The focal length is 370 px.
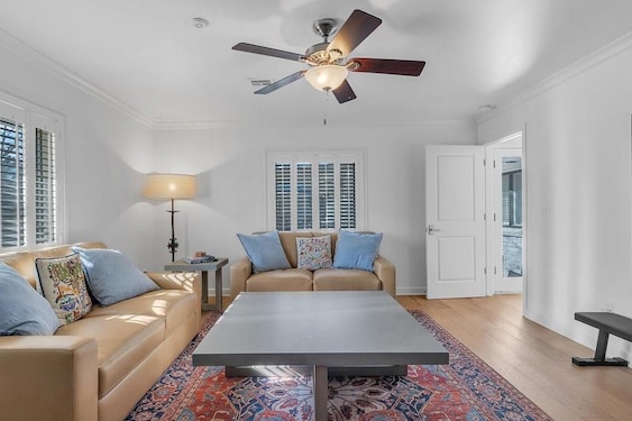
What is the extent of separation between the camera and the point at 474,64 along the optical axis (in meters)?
3.22

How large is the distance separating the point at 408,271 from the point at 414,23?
3.43 m

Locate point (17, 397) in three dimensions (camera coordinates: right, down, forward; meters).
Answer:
(-1.28, 0.80, 1.54)

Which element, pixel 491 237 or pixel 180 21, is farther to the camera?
pixel 491 237

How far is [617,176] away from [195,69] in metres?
3.47

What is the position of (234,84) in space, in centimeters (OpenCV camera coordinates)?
(-80, -122, 359)

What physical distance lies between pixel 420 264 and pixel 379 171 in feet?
4.58

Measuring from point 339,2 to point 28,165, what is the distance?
2.57 metres

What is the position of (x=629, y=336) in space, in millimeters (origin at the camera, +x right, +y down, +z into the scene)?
(1978, 796, 2404)

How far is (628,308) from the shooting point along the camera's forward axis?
9.23 ft

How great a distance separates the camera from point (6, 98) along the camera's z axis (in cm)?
258

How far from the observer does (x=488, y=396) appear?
2.32 m

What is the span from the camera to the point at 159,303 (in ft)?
8.98

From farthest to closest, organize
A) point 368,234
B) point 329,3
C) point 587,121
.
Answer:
1. point 368,234
2. point 587,121
3. point 329,3

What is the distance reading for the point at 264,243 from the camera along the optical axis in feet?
14.5

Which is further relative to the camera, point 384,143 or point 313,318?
point 384,143

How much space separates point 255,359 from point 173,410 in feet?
2.44

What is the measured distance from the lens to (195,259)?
4.30 metres

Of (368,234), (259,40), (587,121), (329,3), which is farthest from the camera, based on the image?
(368,234)

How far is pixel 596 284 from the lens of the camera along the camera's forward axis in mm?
3109

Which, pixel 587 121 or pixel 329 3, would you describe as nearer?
pixel 329 3

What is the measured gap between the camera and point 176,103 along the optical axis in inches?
164

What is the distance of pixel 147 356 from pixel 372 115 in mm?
3732
